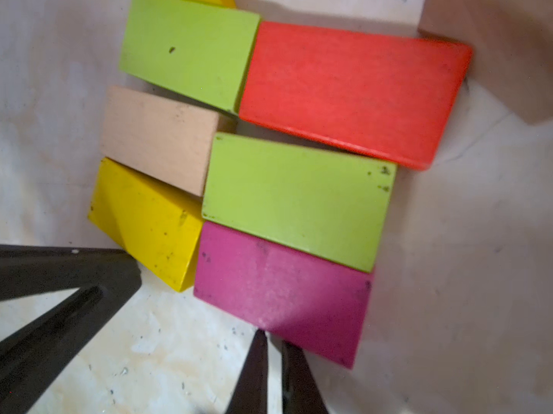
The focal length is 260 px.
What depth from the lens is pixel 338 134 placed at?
0.075 m

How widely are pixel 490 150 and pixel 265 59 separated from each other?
0.231 feet

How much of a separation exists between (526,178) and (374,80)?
48 millimetres

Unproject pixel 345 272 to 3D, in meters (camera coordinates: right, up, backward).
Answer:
(0.020, -0.018, -0.078)

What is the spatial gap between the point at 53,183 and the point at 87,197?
33 mm

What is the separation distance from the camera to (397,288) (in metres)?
0.086

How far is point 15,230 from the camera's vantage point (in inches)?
6.65

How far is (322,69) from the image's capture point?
0.248 feet

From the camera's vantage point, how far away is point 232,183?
0.292ft

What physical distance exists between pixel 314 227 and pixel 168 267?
0.062 m

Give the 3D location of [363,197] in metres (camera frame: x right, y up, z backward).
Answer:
(0.025, 0.003, -0.074)

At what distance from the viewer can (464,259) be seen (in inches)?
3.11

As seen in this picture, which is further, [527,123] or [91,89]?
[91,89]

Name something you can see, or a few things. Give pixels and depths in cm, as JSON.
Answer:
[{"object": "magenta block", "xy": [280, 285], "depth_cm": 8.5}]

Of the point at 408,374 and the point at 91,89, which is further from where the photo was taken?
the point at 91,89

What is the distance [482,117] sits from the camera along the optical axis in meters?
0.074

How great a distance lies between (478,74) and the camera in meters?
0.070

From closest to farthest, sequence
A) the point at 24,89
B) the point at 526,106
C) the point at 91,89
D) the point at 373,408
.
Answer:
the point at 526,106, the point at 373,408, the point at 91,89, the point at 24,89
